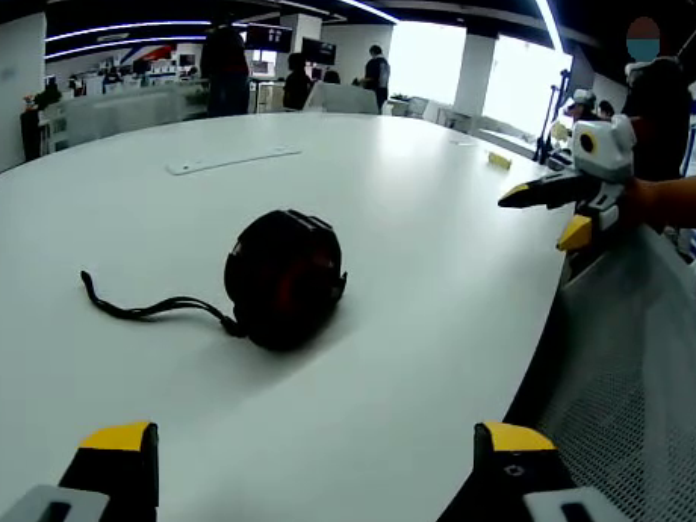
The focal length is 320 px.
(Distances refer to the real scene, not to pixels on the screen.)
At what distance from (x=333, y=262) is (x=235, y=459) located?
0.15 m

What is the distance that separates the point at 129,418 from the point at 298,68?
11.889ft

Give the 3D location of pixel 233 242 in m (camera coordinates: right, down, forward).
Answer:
(-0.123, -0.021, 0.330)

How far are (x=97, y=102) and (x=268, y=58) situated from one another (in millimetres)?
3161

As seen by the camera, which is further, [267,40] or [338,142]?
[267,40]

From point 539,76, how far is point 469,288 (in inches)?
228.83

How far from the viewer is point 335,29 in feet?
19.89

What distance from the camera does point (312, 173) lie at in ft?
1.87

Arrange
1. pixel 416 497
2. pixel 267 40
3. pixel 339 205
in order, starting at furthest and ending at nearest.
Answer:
1. pixel 267 40
2. pixel 339 205
3. pixel 416 497

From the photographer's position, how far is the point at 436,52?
16.419ft

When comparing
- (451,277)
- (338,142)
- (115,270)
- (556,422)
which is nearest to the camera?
(556,422)

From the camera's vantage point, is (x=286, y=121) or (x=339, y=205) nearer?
(x=339, y=205)

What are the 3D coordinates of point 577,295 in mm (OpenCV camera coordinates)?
(286, 38, 321)

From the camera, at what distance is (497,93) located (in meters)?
4.57

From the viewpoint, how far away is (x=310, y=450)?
0.529 feet

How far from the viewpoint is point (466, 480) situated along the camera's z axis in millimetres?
154

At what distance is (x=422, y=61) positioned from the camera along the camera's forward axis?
5.21 m

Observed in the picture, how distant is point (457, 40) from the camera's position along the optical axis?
15.423 ft

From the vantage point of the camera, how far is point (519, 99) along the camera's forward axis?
14.269 feet

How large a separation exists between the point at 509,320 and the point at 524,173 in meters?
1.06

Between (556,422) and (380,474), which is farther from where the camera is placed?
(556,422)

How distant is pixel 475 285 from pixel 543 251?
227mm

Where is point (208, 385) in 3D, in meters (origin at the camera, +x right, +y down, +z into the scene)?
(-0.092, 0.081, 0.184)
